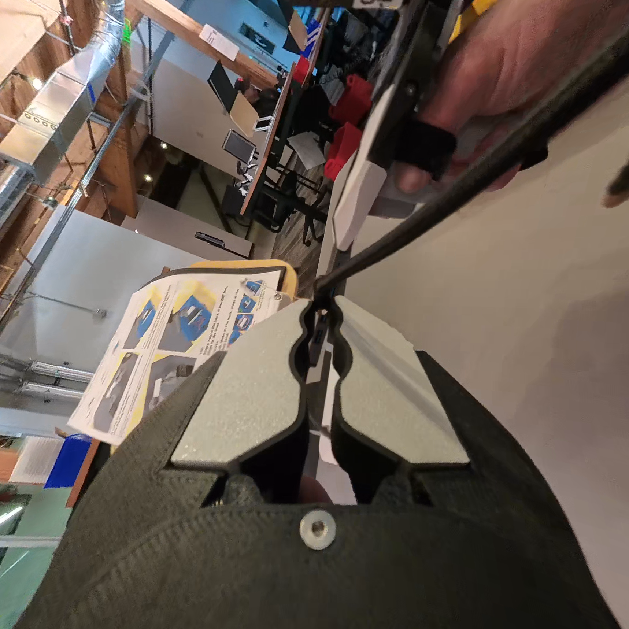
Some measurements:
the hub located at 322,284 distance from lens (feet)	0.4
nearer item, point 166,367 vs point 82,8	point 166,367
sensor-to-point 202,475 distance (feet)	0.2
